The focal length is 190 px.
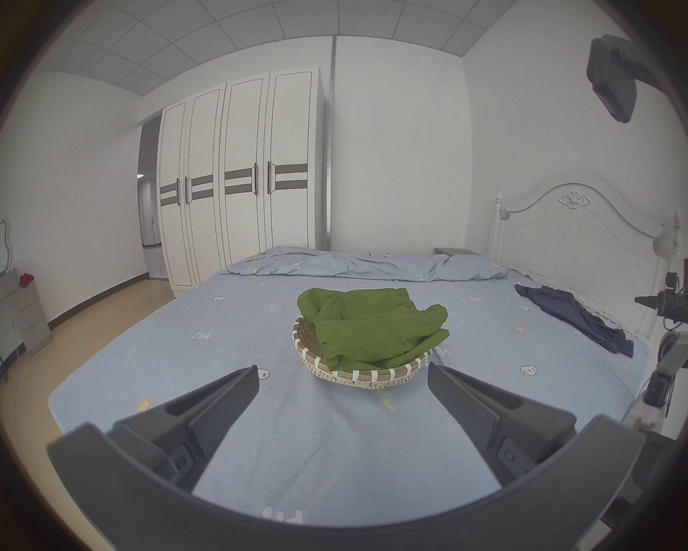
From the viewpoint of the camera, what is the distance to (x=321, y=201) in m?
1.700

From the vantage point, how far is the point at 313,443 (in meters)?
0.202

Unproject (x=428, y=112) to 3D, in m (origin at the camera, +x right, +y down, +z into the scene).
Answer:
(0.901, -1.741, 1.469)

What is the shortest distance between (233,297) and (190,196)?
136.3cm

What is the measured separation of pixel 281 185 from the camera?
1.269 meters

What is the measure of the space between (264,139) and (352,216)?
3.509 feet

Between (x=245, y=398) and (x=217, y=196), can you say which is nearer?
(x=245, y=398)

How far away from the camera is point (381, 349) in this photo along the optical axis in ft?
0.847

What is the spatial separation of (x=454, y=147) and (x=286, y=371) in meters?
2.414

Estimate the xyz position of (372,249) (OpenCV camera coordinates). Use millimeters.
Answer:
(310, -272, 1941)

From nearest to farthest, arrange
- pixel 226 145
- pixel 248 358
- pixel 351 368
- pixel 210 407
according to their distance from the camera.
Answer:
pixel 210 407 → pixel 351 368 → pixel 248 358 → pixel 226 145

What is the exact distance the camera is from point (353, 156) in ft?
5.442

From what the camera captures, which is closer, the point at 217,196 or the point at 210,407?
the point at 210,407

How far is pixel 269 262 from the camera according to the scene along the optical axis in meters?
0.958

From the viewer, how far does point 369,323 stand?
11.20 inches

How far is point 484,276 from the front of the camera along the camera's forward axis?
2.954ft

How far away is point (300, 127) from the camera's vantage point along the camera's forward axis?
113.3 centimetres

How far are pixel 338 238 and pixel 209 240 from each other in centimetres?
124.3

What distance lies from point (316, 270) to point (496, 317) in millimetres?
785

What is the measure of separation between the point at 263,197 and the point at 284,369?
133.2 cm

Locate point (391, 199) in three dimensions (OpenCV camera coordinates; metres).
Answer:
(0.487, -0.776, 1.787)

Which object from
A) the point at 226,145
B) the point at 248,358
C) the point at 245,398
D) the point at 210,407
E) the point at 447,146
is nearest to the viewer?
the point at 210,407

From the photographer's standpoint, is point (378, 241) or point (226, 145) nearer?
point (226, 145)
